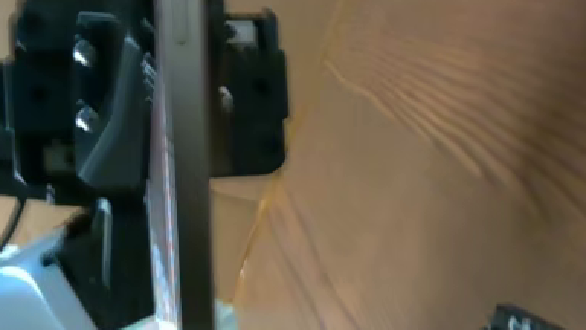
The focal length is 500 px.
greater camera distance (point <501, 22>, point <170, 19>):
Point <501, 22>.
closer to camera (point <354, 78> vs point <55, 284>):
Point <55, 284>.
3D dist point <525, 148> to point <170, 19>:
31.7 centimeters.
